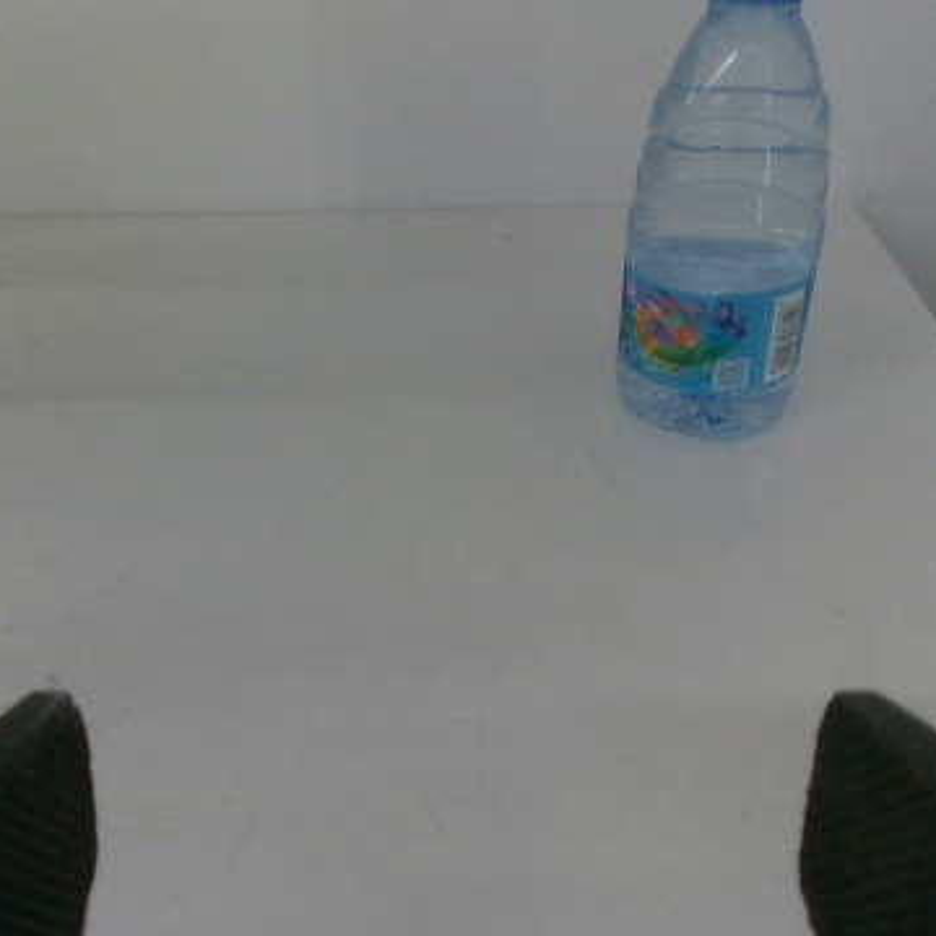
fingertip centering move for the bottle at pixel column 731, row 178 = right 104 millimetres, then up 26 millimetres
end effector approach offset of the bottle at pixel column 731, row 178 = 293 millimetres
